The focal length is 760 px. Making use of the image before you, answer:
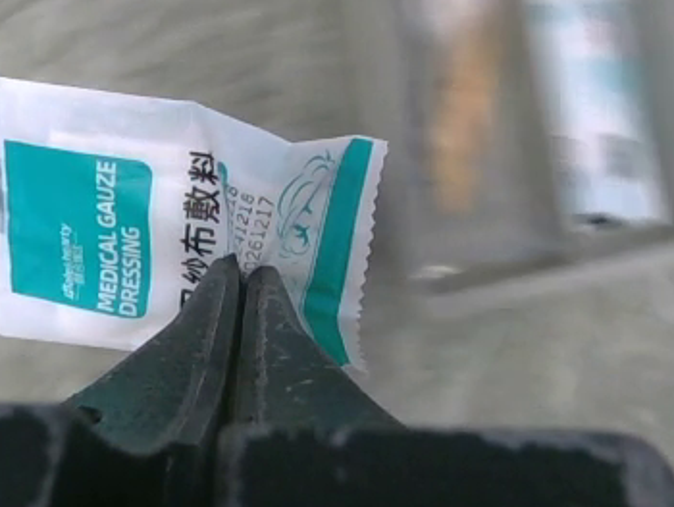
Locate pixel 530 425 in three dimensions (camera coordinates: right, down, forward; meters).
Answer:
(0.080, 0.071, 0.328)

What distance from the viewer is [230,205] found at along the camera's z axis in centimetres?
14.2

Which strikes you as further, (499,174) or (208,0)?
(499,174)

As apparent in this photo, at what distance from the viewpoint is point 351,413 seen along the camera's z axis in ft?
0.266

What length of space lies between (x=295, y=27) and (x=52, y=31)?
9.1 centimetres

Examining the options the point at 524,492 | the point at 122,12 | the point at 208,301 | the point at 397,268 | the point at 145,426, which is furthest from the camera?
the point at 397,268

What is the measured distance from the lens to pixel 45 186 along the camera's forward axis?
0.147 meters

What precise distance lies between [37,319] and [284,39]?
6.39 inches

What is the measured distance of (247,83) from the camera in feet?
0.927

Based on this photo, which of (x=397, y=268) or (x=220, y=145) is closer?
(x=220, y=145)

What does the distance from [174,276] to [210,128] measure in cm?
3.3

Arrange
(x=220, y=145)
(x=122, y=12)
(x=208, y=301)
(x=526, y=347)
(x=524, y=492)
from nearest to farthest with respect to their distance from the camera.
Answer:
(x=524, y=492) → (x=208, y=301) → (x=220, y=145) → (x=122, y=12) → (x=526, y=347)

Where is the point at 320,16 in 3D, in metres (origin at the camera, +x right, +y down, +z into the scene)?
(-0.007, -0.093, 0.291)

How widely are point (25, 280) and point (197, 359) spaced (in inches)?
3.18

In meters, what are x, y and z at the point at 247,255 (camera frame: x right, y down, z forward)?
(-0.017, 0.000, 0.143)

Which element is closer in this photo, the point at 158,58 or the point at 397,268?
the point at 158,58

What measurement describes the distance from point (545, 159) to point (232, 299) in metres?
0.235

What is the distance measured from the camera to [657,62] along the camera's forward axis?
34.3 cm

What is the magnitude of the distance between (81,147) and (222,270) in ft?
0.125

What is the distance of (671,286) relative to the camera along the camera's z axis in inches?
13.78

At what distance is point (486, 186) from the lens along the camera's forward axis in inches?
12.50

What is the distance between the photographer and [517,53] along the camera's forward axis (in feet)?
1.049

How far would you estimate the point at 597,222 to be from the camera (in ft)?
1.100
